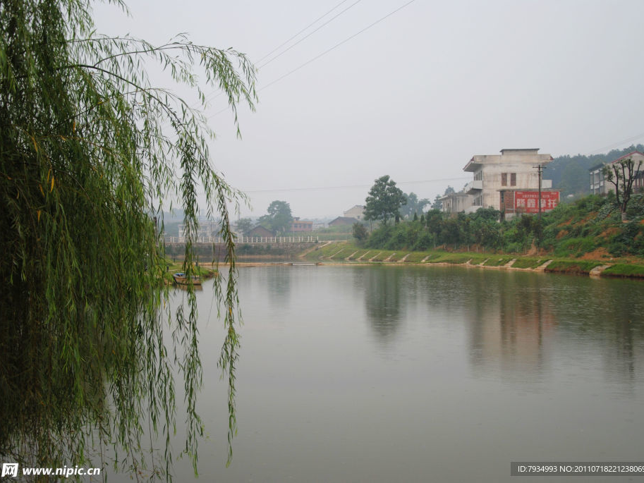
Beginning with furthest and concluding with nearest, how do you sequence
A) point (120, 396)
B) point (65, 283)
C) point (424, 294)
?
point (424, 294) → point (120, 396) → point (65, 283)

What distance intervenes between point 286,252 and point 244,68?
5658 cm

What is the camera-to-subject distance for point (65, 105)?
3833mm

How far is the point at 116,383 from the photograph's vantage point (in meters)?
4.01

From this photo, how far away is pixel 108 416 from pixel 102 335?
1.39m

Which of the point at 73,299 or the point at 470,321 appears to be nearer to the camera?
the point at 73,299

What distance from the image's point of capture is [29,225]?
10.8ft

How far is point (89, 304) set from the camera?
3676 mm

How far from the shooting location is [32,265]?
3312mm

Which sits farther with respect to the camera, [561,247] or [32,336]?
[561,247]

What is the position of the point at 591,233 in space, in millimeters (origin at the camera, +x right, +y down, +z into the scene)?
(14678, -461, 31188)

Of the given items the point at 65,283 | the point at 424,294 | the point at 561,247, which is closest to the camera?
the point at 65,283

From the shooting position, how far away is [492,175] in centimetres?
4715

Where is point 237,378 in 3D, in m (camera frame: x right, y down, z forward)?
(-1.34, 2.18, 8.97)

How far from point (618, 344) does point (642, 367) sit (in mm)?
1982

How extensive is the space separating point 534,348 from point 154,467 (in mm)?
7821

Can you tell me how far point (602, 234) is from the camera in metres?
30.0

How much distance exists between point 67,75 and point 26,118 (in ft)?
1.67

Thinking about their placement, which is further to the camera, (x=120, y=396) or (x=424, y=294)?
(x=424, y=294)

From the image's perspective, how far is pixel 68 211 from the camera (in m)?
3.57

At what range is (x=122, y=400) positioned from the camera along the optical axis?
13.3 ft

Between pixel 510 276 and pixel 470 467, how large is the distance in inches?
950

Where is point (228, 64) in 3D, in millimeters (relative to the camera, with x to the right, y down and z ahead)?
(-758, -1431, 4578)
